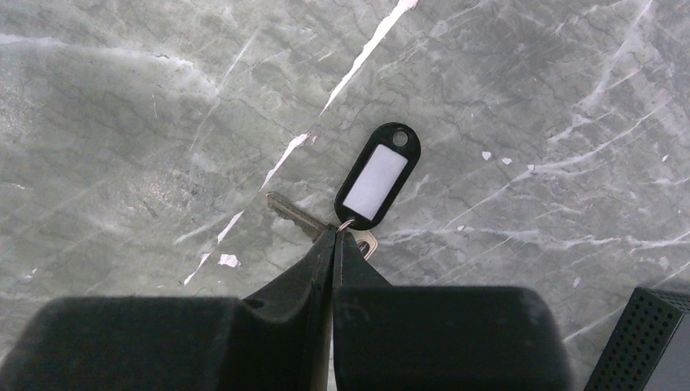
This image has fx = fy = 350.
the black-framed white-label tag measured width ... 2.2 cm
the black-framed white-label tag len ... 4.5 cm
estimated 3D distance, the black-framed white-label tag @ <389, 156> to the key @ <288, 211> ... 4.8 cm
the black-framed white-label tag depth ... 14.5 cm
